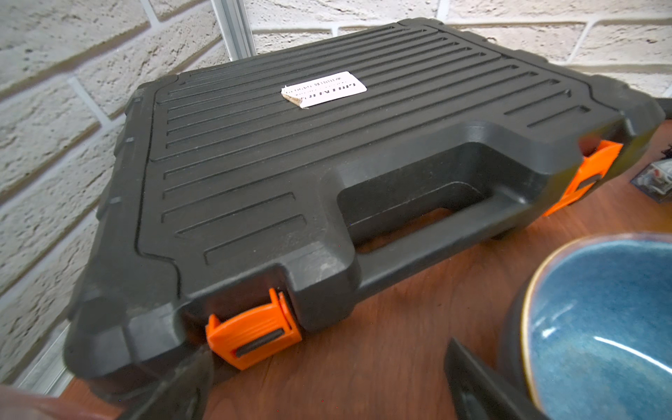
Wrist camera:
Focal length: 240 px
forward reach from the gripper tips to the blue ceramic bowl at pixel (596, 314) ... 35 mm
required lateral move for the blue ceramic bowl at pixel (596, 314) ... right
